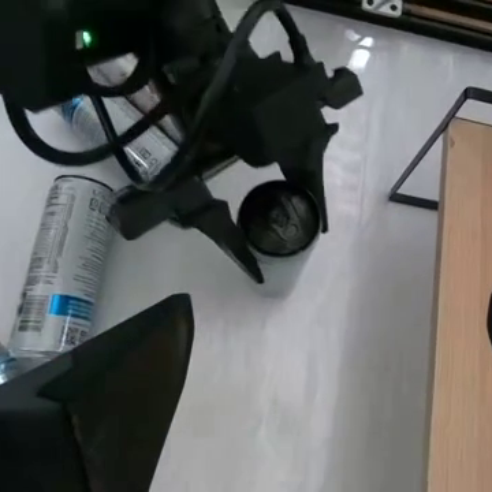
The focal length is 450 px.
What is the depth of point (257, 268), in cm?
29.7
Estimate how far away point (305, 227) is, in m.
0.292
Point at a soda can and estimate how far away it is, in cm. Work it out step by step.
Location: (75, 233)
Opposite edges: (31, 262), (101, 279)
Apparent span = √((101 - 31)² + (279 - 262)²) = 72 px
Real span ≈ 5.8 cm
Distance = focal length × real span / apparent span = 450 × 5.8 / 72 = 36.2 cm
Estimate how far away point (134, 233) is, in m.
0.236
